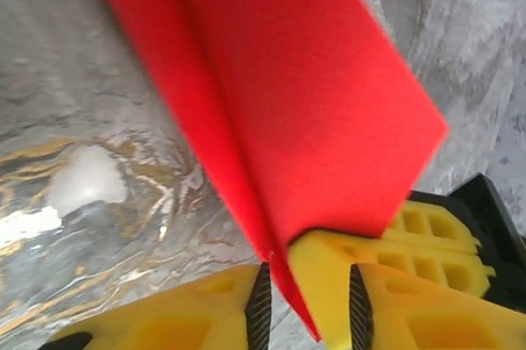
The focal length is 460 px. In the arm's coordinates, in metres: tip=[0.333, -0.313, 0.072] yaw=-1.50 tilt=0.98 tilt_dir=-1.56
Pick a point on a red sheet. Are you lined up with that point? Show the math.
Red sheet: at (312, 128)
Going straight down, the gripper lands at: (132, 192)
Error right in the picture ≈ 0.031 m
Error up in the picture ≈ 0.017 m
Picture right, in the arm's axes = (cos(yaw), sin(yaw)) = (cos(-1.50), sin(-1.50)) = (0.071, -0.997)
Picture up, in the arm's axes = (-sin(yaw), cos(yaw)) = (0.997, 0.071)
Move = error right × picture right + error up × picture up = 0.031 × (0.071, -0.997) + 0.017 × (0.997, 0.071) = (0.019, -0.030) m
Goal = tip + move = (0.333, -0.313) + (0.019, -0.030) = (0.352, -0.343) m
Length of the move = √(0.019² + (-0.030)²) = 0.036 m
Lined up (within 0.02 m)? 0.036 ≥ 0.02, so no
